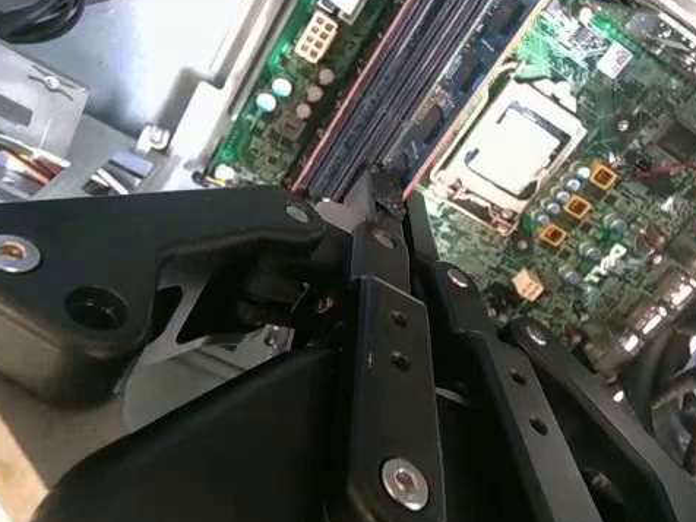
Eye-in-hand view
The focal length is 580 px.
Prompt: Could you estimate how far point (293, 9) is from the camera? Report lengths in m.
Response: It's roughly 0.240 m from the lens.

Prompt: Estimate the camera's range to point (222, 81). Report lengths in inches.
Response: 10.6 in.

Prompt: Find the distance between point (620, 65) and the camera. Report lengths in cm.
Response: Estimated at 25.1 cm.

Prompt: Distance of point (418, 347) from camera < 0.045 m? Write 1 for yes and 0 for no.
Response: 0

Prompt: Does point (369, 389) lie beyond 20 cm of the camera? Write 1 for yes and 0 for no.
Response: 0

